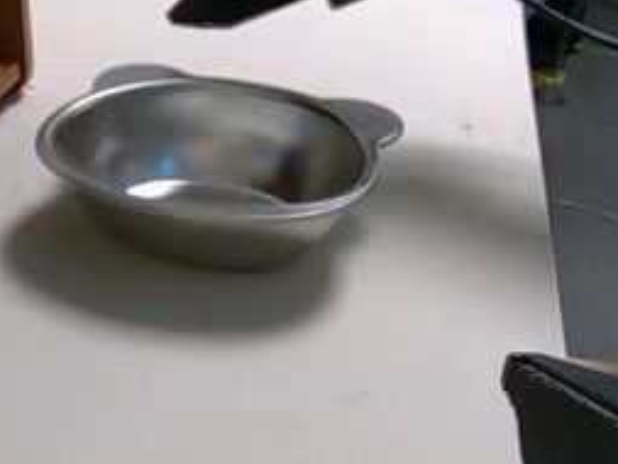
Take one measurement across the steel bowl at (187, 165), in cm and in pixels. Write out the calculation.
Actual size ≈ 13.8 cm
Edges: (35, 139), (364, 197)
Size in the image = √((364 − 35)² + (197 − 139)²) = 334 px
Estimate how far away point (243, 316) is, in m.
0.367
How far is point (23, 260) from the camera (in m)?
0.397
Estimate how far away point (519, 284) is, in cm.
38.5
